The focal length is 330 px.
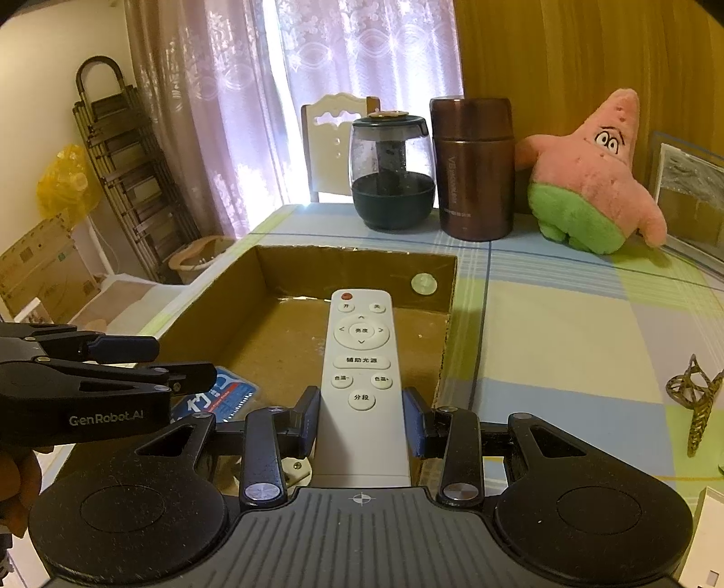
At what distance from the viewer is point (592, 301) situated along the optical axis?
303 millimetres

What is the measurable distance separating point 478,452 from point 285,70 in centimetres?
159.1

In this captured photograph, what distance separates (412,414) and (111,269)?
6.589 feet

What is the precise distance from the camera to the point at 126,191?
153.8 centimetres

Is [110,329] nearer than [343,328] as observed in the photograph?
No

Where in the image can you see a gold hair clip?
(692, 398)

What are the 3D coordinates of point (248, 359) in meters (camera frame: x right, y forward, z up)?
(-0.105, 0.303, -0.044)

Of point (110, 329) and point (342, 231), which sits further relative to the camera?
point (110, 329)

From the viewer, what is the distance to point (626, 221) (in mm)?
311

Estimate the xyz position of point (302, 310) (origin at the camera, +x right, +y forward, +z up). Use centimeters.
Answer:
(-6.1, 35.2, 0.2)

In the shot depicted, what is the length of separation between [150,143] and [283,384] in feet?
7.112

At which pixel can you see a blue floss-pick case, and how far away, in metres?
(226, 398), 0.228 metres

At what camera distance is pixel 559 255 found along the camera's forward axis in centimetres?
37.7

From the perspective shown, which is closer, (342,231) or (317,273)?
(317,273)

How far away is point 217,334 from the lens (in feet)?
0.991

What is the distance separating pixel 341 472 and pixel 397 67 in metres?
1.430

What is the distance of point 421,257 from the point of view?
0.303 metres

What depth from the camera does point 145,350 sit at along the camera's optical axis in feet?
0.642

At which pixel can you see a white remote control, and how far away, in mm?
[362, 362], 153 mm

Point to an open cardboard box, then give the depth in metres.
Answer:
(353, 271), 0.331 metres

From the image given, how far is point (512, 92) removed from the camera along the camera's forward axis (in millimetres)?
376
